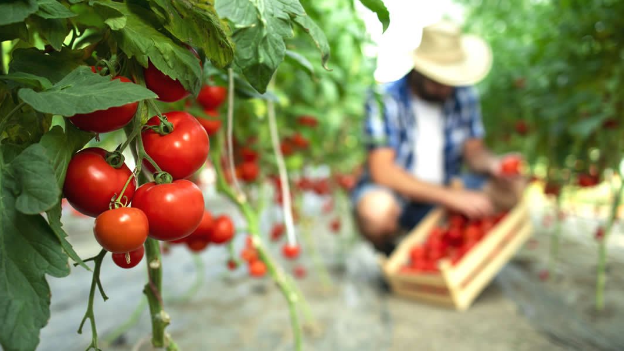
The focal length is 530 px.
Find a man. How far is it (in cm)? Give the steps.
Position in the image: (429, 141)
Opposite edges: (389, 253), (458, 27)
Size in pixels = √((458 − 389)² + (253 − 27)²) = 236 px
Actual size ≈ 91.4 cm
Depth = focal length × actual size ÷ size in pixels = 530 × 91.4 ÷ 236 = 205.3 cm
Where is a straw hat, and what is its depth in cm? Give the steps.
Position in the image: (451, 55)
Opposite edges: (419, 45), (490, 67)
Size in pixels = √((490 − 419)² + (67 − 45)²) = 74 px
Actual size ≈ 28.8 cm
Depth = focal length × actual size ÷ size in pixels = 530 × 28.8 ÷ 74 = 206.3 cm
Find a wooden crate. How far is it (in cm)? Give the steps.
Position in the image: (466, 269)
Opposite edges: (393, 287), (532, 229)
Size in pixels = √((532 − 393)² + (287 − 229)²) = 151 px
Actual size ≈ 47.0 cm
Depth = focal length × actual size ÷ size in pixels = 530 × 47.0 ÷ 151 = 165.0 cm
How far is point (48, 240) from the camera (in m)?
0.590
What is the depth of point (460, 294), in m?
1.562
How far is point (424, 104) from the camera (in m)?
2.130
